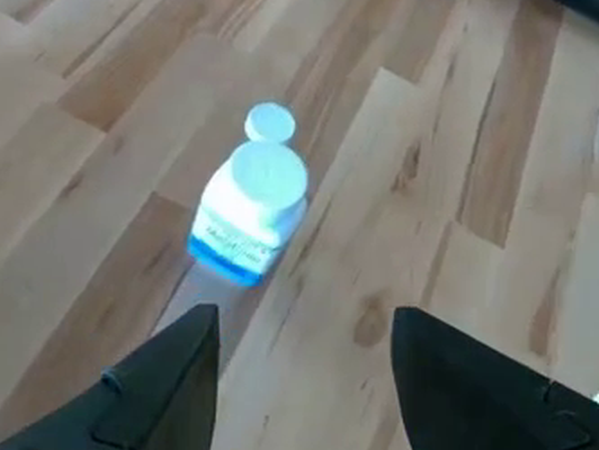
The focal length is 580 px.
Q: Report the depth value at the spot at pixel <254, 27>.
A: 17.3 inches
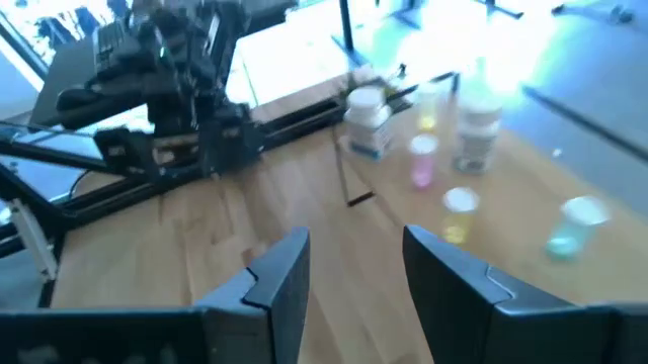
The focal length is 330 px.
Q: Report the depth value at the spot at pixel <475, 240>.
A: 12.7 inches
